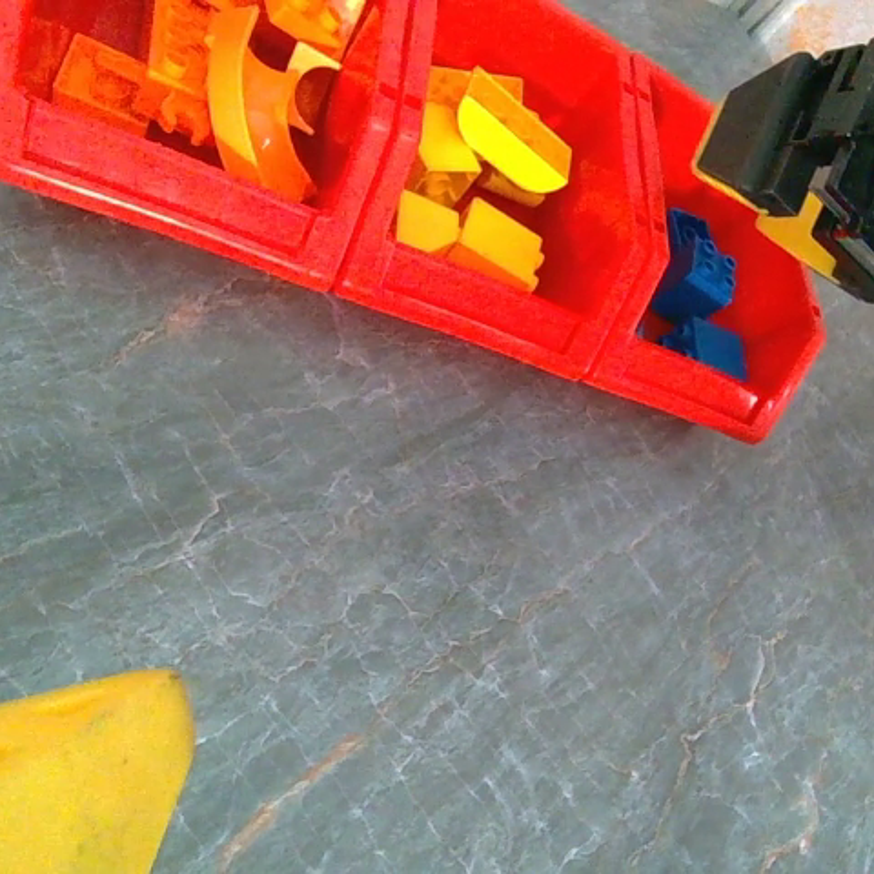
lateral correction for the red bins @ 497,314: left
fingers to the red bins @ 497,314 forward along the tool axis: 229 mm
